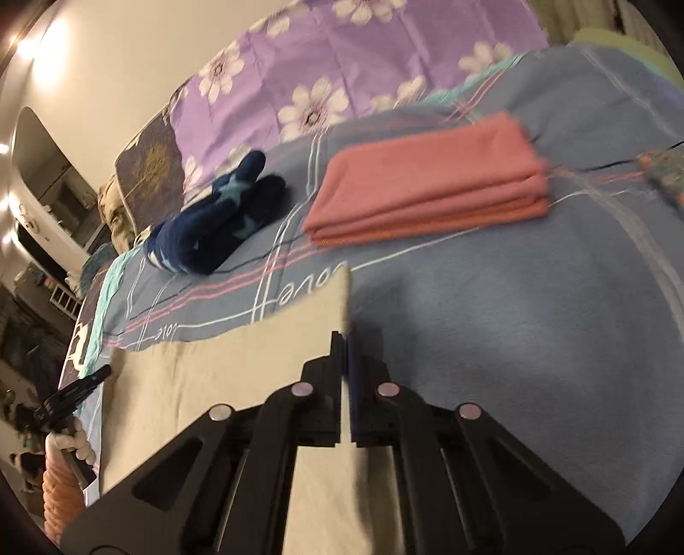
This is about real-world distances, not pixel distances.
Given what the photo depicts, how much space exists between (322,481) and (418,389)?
0.07 metres

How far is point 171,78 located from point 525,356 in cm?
135.4

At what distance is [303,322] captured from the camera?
0.598 ft

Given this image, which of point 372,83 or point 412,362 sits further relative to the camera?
point 372,83

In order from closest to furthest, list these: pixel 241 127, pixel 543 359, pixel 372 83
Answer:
pixel 543 359 < pixel 372 83 < pixel 241 127

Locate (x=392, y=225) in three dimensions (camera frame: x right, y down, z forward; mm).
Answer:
(37, -34, 193)

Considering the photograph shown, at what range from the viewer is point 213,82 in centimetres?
70.5

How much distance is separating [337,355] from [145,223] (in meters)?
1.34

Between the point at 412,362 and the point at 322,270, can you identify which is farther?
the point at 322,270

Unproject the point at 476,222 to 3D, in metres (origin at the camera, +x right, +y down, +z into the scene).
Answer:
(0.092, -0.034, 0.163)

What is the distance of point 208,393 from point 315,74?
0.84 m

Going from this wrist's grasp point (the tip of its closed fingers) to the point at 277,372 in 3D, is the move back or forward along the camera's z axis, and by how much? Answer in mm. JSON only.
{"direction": "forward", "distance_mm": 39}

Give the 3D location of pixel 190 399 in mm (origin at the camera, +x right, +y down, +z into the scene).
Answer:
(-142, 121, 195)

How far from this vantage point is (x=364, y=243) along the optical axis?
212 mm

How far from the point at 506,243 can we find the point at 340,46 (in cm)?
79.4

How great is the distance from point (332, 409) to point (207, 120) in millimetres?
1045

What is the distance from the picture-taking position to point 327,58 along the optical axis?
1.982ft

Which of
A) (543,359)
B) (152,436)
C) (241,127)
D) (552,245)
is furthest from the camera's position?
(241,127)

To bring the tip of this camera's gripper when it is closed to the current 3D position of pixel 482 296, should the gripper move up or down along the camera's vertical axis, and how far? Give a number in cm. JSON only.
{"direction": "up", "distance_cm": 2.2}

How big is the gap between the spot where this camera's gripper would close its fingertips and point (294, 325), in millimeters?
68

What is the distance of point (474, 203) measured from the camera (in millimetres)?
157

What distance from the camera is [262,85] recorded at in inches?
26.45

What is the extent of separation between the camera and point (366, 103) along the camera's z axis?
0.63 m

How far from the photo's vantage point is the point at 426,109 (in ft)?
1.43

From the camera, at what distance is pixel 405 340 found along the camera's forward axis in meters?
0.15

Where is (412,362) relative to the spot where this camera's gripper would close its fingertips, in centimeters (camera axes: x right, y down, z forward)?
(3.8, 1.5, 0.8)

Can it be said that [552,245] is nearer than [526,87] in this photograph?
Yes
